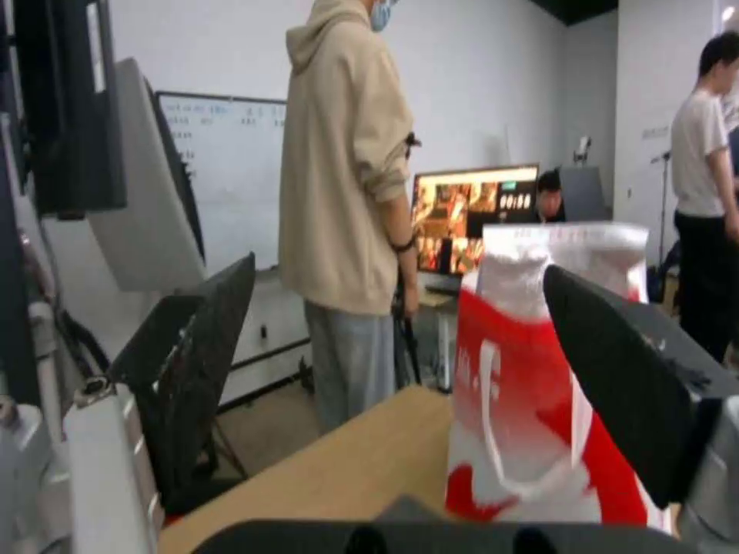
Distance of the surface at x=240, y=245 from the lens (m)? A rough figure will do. About 2.7 m from the camera.
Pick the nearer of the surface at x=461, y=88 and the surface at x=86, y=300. That would be the surface at x=86, y=300.
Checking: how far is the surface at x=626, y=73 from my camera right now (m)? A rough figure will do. 5.2 m.
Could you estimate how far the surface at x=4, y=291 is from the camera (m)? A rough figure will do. 0.6 m, roughly.
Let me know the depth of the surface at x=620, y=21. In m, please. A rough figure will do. Roughly 5.2 m.
